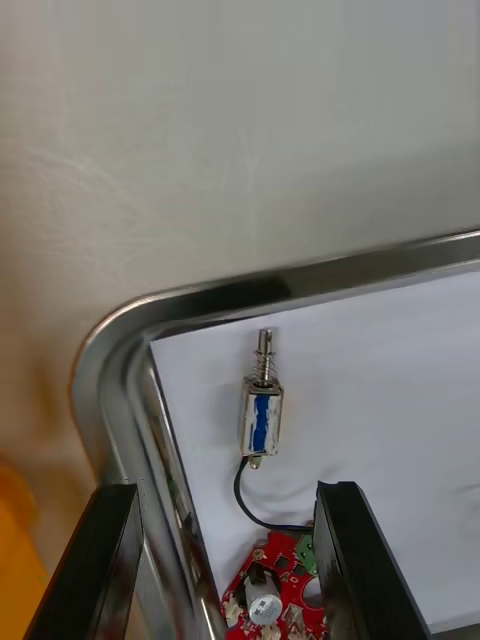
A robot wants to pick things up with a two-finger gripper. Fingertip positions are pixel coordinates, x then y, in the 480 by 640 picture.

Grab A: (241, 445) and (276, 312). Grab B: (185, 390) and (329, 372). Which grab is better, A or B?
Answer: B

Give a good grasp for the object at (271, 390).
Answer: [[215, 395], [302, 400]]

